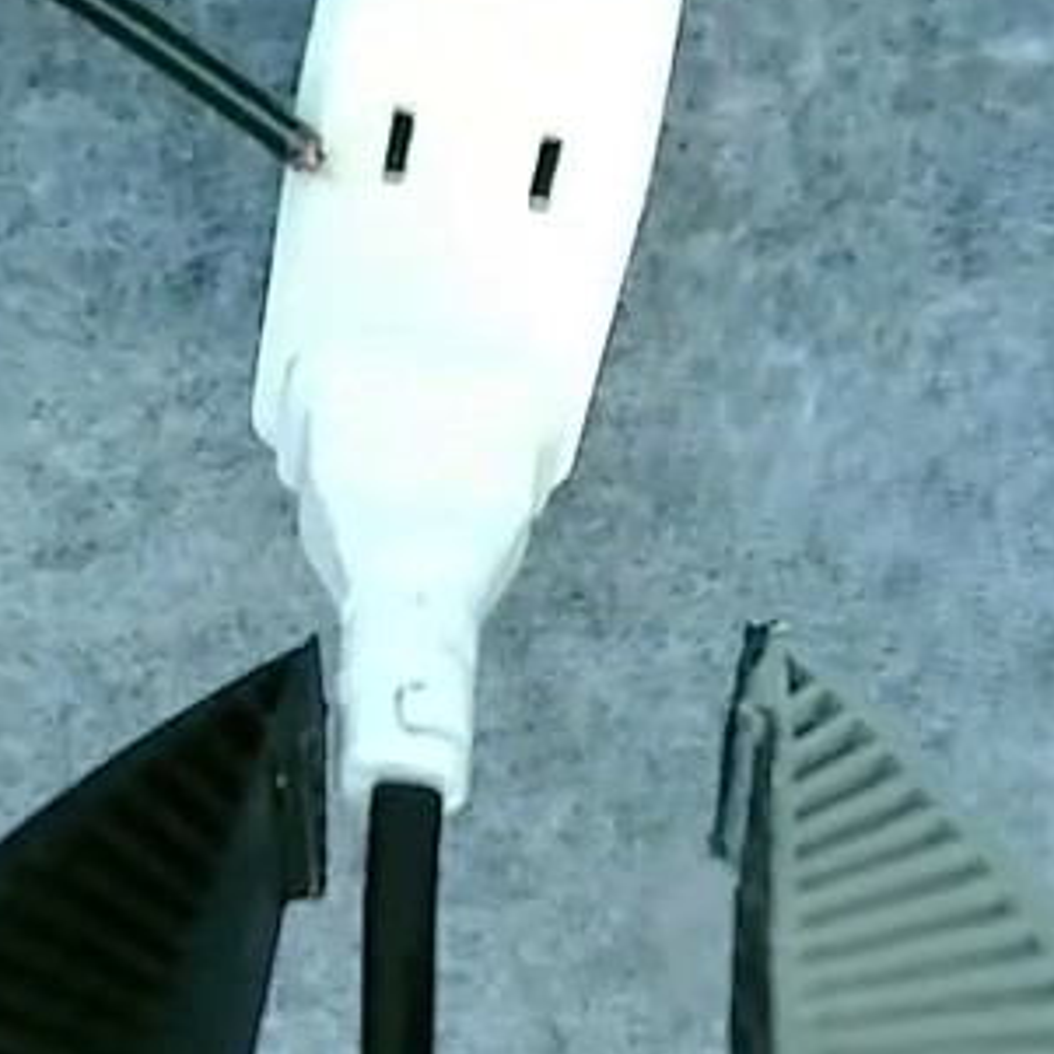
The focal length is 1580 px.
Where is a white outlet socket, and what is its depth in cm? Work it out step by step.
Location: (470, 166)
Endpoints: (304, 97), (654, 167)
Span in pixels = √((654 - 304)² + (167 - 97)²) = 357 px
Physical span ≈ 2.8 cm
Depth = focal length × physical span / span in pixels = 1580 × 2.8 / 357 = 12.4 cm
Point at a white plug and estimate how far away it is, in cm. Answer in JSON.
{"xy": [411, 635], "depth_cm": 12.2}
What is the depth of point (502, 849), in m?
0.20
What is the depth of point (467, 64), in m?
0.12
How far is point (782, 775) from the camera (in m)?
0.11
